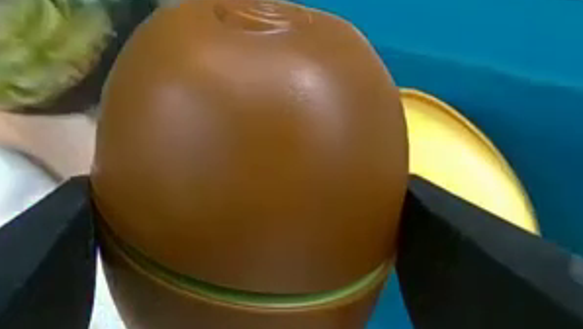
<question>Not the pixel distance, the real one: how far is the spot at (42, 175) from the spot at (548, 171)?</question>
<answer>23.3cm</answer>
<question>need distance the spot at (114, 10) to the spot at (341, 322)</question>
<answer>20.1cm</answer>
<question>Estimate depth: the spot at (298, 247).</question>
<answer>8.8cm</answer>
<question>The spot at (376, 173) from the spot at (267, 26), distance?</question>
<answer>2.6cm</answer>
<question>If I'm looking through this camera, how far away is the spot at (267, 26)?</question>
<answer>9.0cm</answer>
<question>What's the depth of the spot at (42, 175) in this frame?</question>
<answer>32.0cm</answer>
